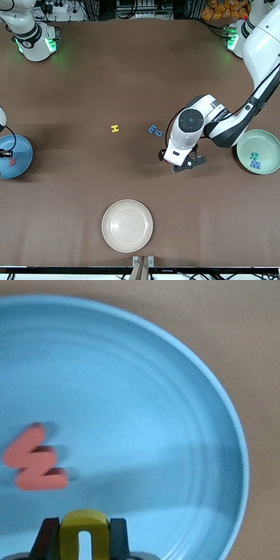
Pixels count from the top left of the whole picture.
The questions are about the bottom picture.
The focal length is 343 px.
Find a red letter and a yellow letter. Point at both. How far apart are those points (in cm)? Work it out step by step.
Red letter: at (34, 458), depth ≈ 16.6 cm
Yellow letter: at (85, 521), depth ≈ 14.5 cm
Offset in the image plane ≈ 3.5 cm
Depth offset = 16.6 − 14.5 = 2.1 cm
Total distance = √(offset in the image plane² + depth offset²) = √(3.5² + 2.1²) = 4.1 cm
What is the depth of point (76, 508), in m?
0.188
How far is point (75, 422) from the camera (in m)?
0.171
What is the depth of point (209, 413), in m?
0.166
